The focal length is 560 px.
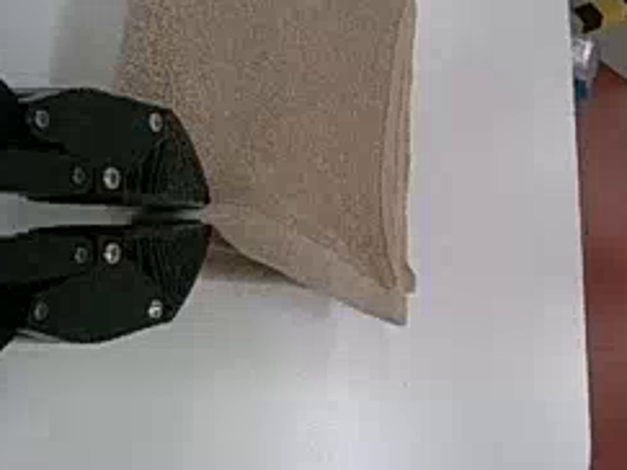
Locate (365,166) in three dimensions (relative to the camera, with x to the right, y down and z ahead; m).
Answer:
(0.028, -0.036, 0.290)

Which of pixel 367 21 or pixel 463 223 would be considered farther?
pixel 463 223

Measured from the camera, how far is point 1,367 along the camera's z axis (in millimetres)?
202

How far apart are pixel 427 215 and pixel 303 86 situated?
0.366ft

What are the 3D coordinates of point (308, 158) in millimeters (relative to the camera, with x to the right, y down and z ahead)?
(-2, -37, 274)

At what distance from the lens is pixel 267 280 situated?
0.866ft

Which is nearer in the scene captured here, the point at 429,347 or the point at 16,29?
the point at 16,29

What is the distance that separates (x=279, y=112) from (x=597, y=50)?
7.227ft

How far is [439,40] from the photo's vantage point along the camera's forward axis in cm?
36.2

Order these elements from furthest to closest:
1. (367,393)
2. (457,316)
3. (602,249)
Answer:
(602,249) > (457,316) > (367,393)

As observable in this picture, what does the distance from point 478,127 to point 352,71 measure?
0.126 metres

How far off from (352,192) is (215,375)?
0.108 metres

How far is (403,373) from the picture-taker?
30.7 cm

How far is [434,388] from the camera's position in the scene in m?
0.321

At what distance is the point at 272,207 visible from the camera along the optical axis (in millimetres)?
259

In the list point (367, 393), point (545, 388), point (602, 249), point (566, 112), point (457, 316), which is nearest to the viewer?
point (367, 393)

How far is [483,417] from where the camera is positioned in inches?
13.56

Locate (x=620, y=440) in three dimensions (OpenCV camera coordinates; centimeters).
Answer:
(123.0, 82.9, 211.6)

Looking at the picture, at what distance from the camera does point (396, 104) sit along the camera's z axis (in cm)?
30.8

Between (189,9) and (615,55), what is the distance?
264.2 cm

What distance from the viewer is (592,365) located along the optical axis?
2030mm

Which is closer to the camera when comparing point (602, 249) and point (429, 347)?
point (429, 347)

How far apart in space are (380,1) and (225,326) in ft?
0.644
